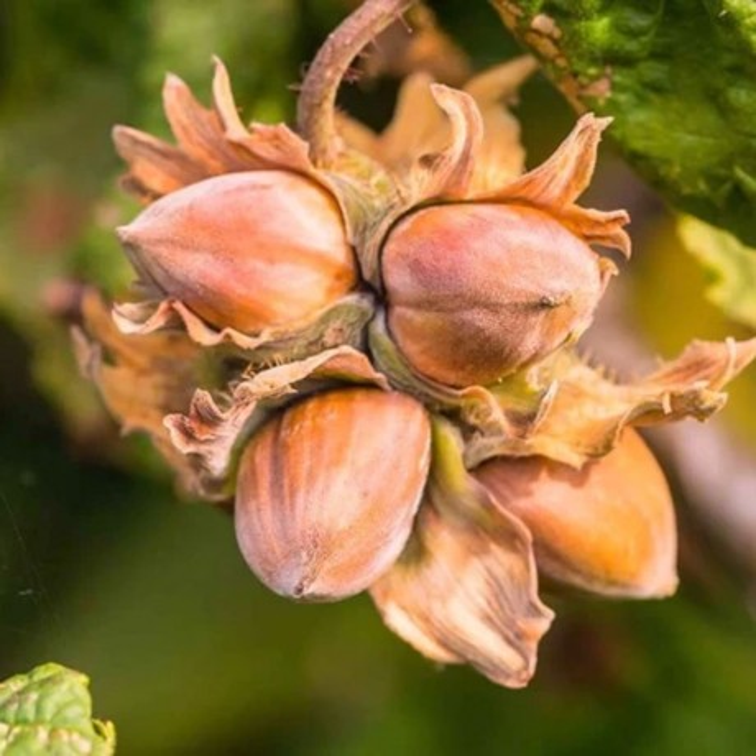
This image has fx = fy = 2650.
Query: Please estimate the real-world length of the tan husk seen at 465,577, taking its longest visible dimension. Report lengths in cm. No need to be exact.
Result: roughly 2 centimeters
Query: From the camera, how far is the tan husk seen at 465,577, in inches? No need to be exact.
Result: roughly 9 inches
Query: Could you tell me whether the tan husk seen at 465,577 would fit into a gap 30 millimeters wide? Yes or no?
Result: yes
